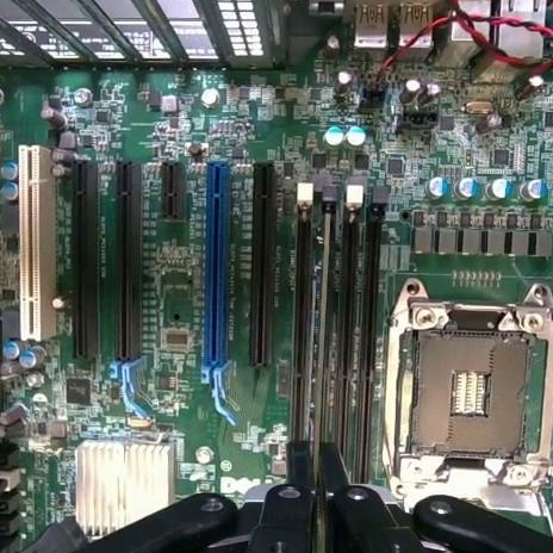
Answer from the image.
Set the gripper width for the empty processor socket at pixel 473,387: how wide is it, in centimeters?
4.8 centimeters

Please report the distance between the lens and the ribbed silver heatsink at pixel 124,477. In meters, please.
0.217 meters

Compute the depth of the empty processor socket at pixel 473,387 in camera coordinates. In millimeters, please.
214 millimeters

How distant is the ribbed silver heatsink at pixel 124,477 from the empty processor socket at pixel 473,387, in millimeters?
167 millimeters

